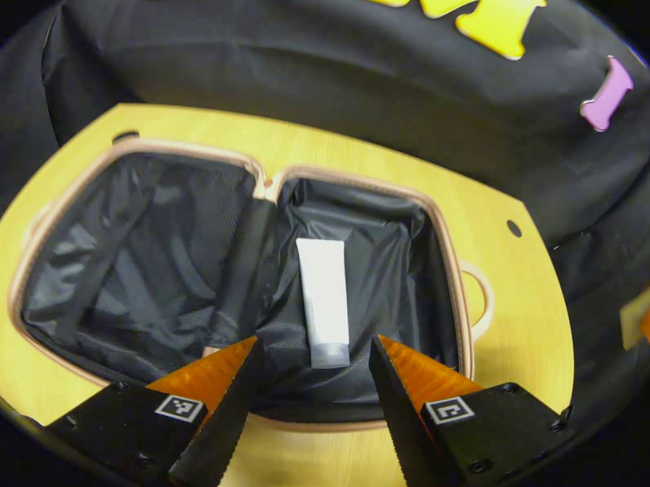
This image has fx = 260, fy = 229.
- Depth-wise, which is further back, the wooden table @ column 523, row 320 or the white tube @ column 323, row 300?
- It's the wooden table.
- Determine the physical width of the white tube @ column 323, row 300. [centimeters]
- About 4.4 centimeters across.
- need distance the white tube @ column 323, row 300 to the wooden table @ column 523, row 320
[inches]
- Estimated: 14.9 inches.
